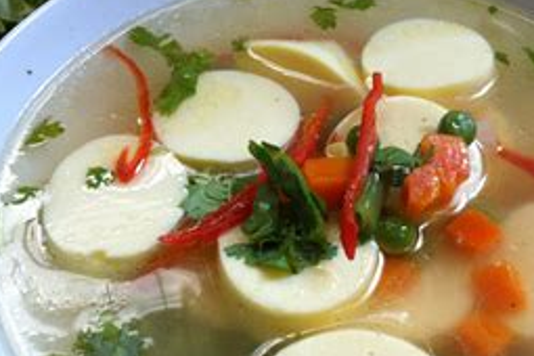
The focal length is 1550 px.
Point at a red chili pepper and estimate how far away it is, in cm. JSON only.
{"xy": [361, 168], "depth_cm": 35.6}
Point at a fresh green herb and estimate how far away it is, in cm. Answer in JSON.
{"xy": [283, 218], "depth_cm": 35.4}
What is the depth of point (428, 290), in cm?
35.3
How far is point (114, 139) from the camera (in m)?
0.378
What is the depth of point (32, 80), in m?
0.384
